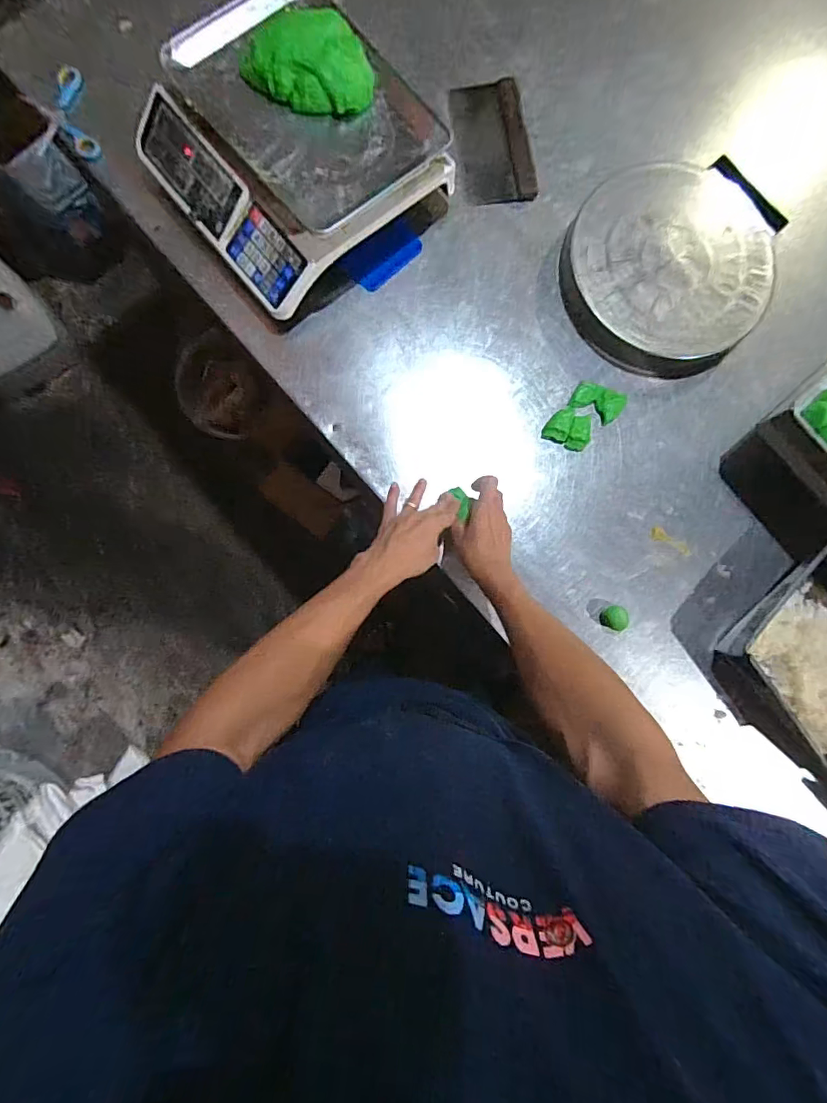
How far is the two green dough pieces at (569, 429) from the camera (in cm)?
70.4
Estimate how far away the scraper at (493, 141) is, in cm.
73.8
